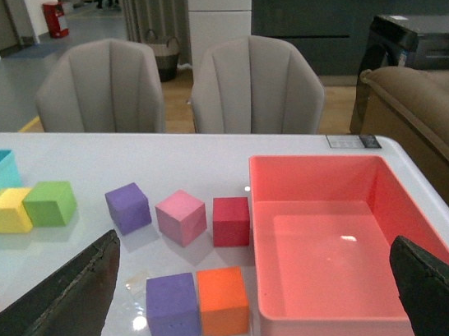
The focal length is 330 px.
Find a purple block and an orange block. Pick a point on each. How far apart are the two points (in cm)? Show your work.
Purple block: at (172, 306), depth ~ 39.6 cm
Orange block: at (223, 298), depth ~ 40.9 cm
Difference in the image plane ~ 6.2 cm
Depth difference = 40.9 - 39.6 = 1.3 cm
Total distance = sqrt(difference in the image plane**2 + depth difference**2) = sqrt(6.2**2 + 1.3**2) = 6.3 cm
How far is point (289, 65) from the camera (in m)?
1.067
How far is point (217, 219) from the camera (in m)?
0.531
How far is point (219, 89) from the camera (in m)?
1.089
